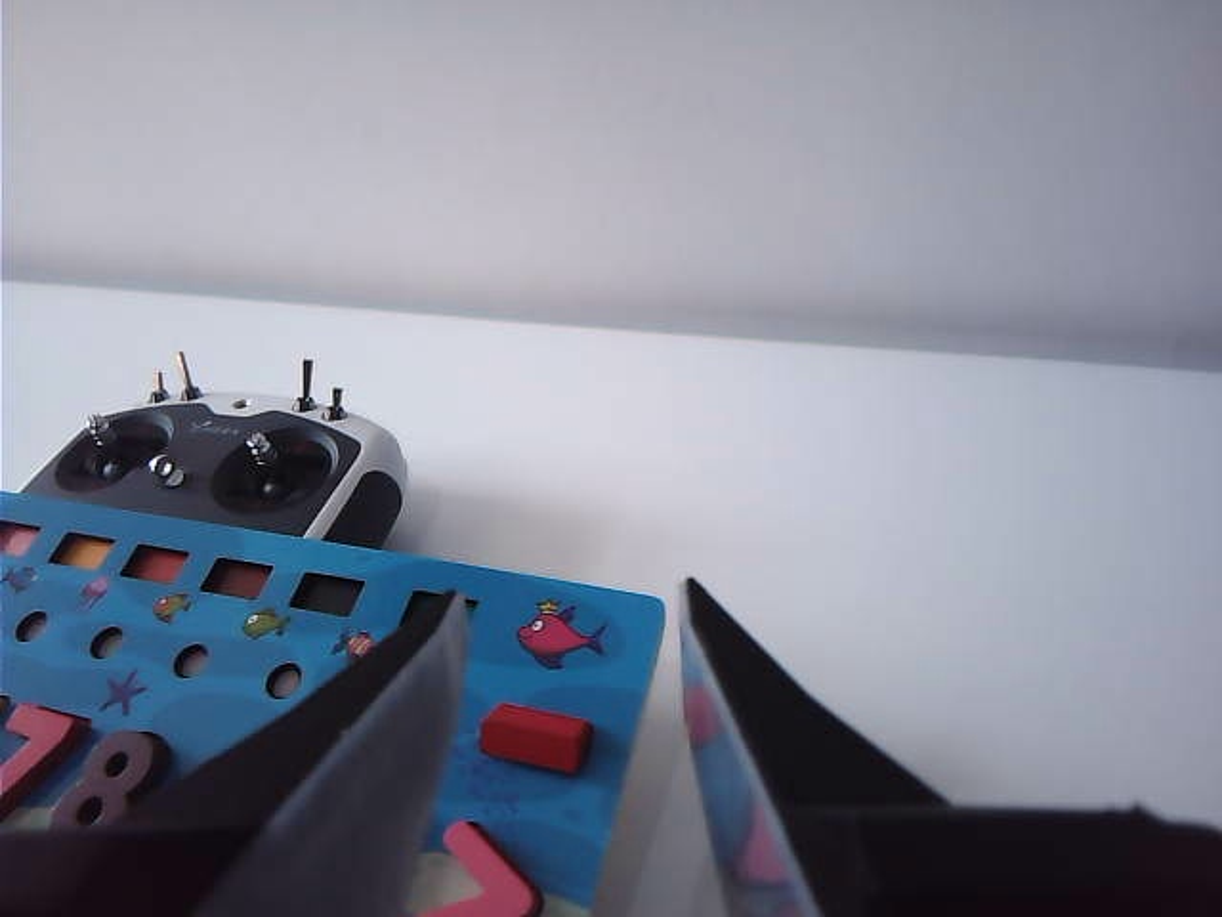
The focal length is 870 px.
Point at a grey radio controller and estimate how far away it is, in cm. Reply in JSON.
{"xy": [220, 469], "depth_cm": 37.6}
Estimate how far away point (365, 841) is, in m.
0.10
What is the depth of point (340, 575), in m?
0.31
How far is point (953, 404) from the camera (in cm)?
47.0
